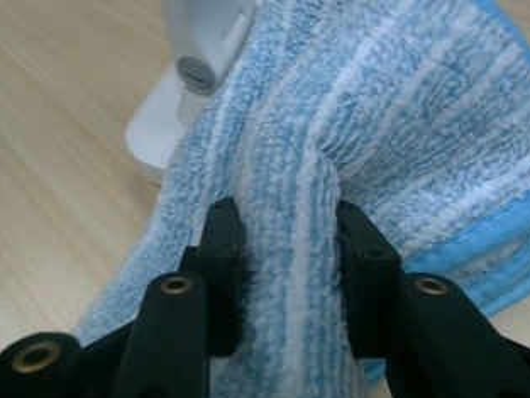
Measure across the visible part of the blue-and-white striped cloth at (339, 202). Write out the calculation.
Actual size ~ 10.2 cm
Endpoints: (198, 122), (511, 300)
Size in pixels = sqrt((511 - 198)**2 + (300 - 122)**2) = 360 px
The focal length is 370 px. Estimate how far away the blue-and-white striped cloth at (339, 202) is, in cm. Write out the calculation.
Depth = focal length * actual size / size in pixels = 370 * 10.2 / 360 = 10.5 cm
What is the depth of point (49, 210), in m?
0.137
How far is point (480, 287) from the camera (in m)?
0.103
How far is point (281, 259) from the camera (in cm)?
7.2
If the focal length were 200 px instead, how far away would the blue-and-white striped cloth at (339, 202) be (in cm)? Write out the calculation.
Depth = focal length * actual size / size in pixels = 200 * 10.2 / 360 = 5.7 cm
